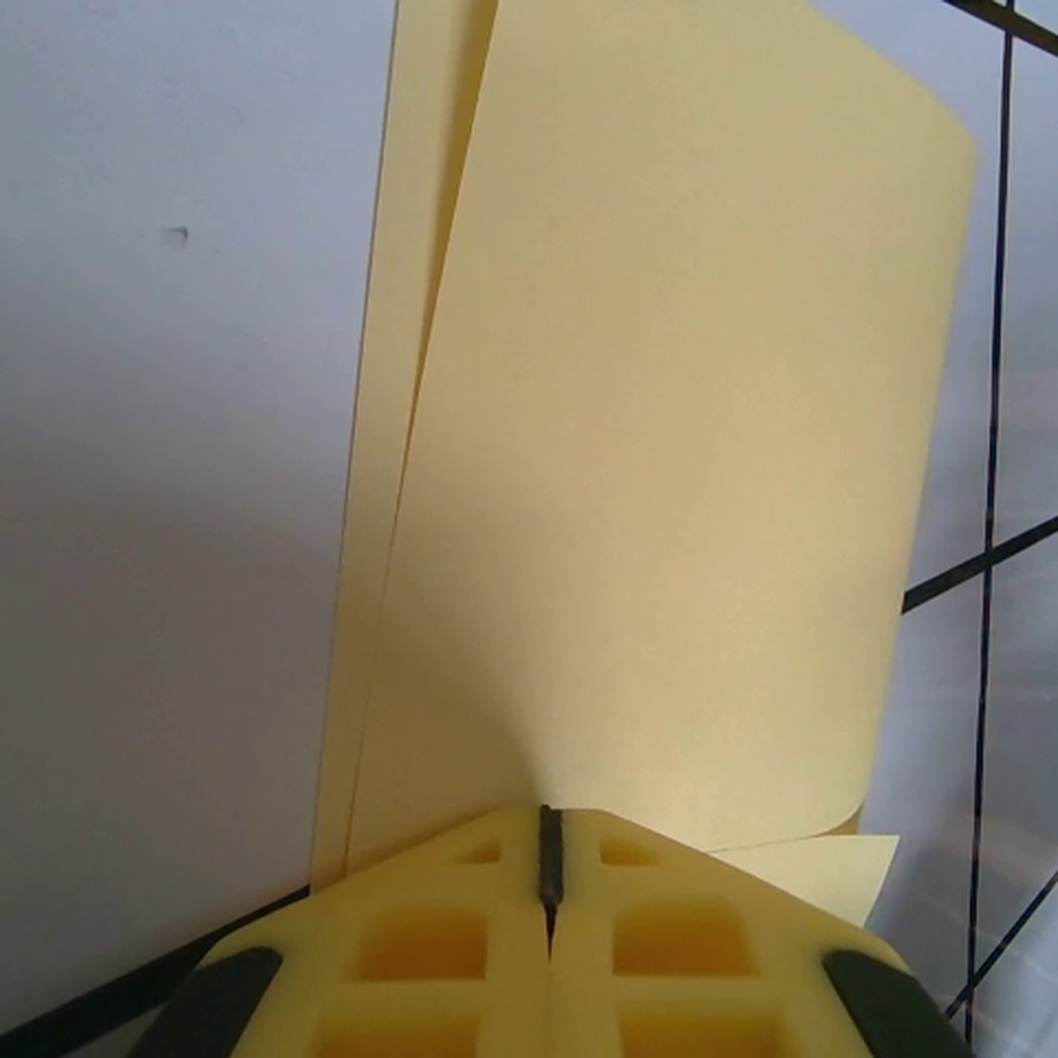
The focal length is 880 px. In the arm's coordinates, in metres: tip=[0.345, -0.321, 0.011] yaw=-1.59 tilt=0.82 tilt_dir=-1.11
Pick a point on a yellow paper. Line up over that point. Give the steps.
Yellow paper: at (829, 871)
Going straight down, the gripper lands at: (530, 841)
Offset right in the picture ~ 0.067 m
Offset up in the picture ~ -0.028 m
Picture right, in the arm's axes = (cos(yaw), sin(yaw)) = (cos(-1.59), sin(-1.59)) = (-0.019, -1.000)
Picture up, in the arm's axes = (-sin(yaw), cos(yaw)) = (1.000, -0.019)
Move = offset right * picture right + offset up * picture up = 0.067 * (-0.019, -1.000) + (-0.028) * (1.000, -0.019) = (-0.029, -0.066) m
Goal = tip + move = (0.345, -0.321) + (-0.029, -0.066) = (0.316, -0.387) m
Distance to move = sqrt((-0.029)**2 + (-0.066)**2) = 0.072 m
Lined up before the move (within 0.02 m)? 0.072 >= 0.02, so no
